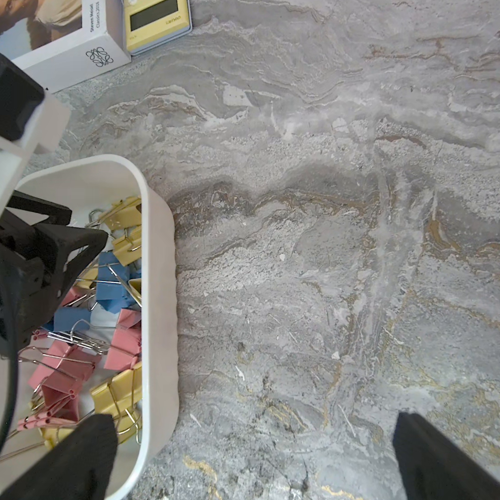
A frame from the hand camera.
To keep clear of the yellow clip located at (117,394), which way should the gripper head, right or left, from the camera's view?

right

Would you agree or disagree that, from the camera's view, the yellow clip is not on the gripper's left?

disagree

To crop the yellow calculator out of the photo while keeping the yellow clip, which edge should you trim from: bottom or top?

top

